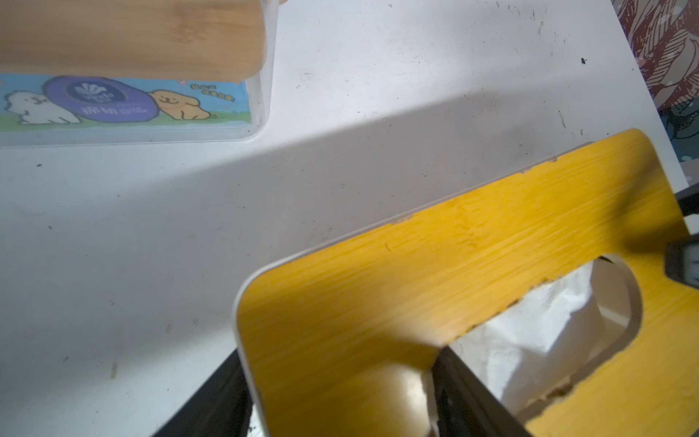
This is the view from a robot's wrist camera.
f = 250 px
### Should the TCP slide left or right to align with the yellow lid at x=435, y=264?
right

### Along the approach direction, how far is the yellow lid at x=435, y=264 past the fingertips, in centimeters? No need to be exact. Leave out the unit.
1

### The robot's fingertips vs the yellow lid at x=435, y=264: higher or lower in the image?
lower

